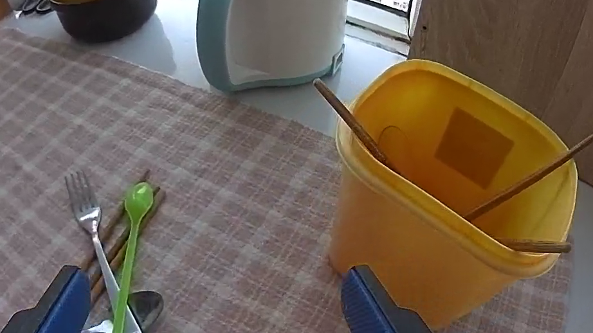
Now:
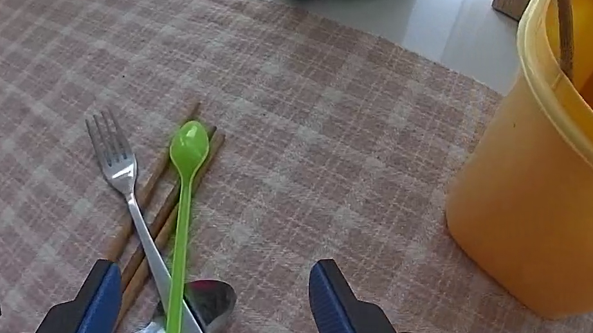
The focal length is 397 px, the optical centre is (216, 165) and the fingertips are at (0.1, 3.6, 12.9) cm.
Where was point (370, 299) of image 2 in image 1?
[266, 310]
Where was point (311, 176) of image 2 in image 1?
[226, 223]
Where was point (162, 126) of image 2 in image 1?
[120, 186]
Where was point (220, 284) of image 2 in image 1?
[154, 294]
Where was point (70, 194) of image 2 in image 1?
[50, 230]
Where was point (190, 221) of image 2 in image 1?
[135, 252]
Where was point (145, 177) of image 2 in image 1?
[106, 221]
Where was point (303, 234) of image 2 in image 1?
[216, 263]
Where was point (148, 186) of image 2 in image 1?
[107, 227]
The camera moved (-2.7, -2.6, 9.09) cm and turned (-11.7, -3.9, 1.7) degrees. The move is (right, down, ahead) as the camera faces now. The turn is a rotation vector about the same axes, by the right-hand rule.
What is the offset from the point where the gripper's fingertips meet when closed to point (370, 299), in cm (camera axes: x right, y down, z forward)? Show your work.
In image 1: (266, 310)
Lens distortion: too large to triangulate
Depth by eye ≈ 19.6 cm
Right of the camera ≈ 8.4 cm
Down from the camera ≈ 7.3 cm
Offset = (right, down, depth) - fingertips = (8.4, 7.3, 19.6) - (0.1, 3.6, 12.9) = (8.3, 3.7, 6.7) cm
Would closing now pinch that exact spot? no
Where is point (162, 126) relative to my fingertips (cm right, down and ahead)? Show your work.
In image 1: (120, 186)
Lens distortion: small
Without the rotation = (120, 186) rotated by (11.7, 3.9, -1.7) degrees = (147, 107)
Disparity in y = 107 - 126 = -19 px
Pixels from centre = 107 - 165 = -58 px
Depth = (focal length * move down - pixels from centre * move ahead) / disparity = (397 * (-2.6) - (-58) * 9.09) / (-19) = (-1032.2 - (-527.22)) / (-19) = -504.98 / (-19) = 26.6 cm
Right of the camera = (x - centre x) * depth / focal length = (162 - 216) * 26.6 / 397 = -3.6 cm
Down from the camera = (y - centre y) * depth / focal length = (126 - 165) * 26.6 / 397 = -2.6 cm
Offset = (right, down, depth) - fingertips = (-3.6, -2.6, 26.6) - (0.1, 3.6, 12.9) = (-3.7, -6.2, 13.7) cm
Would closing now pinch that exact spot? no
